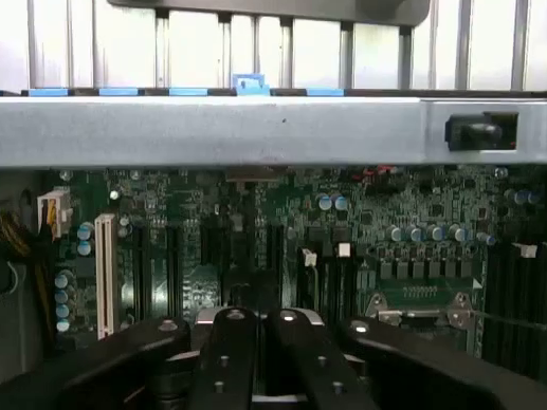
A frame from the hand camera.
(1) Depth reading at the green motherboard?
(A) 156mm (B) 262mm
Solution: (B)
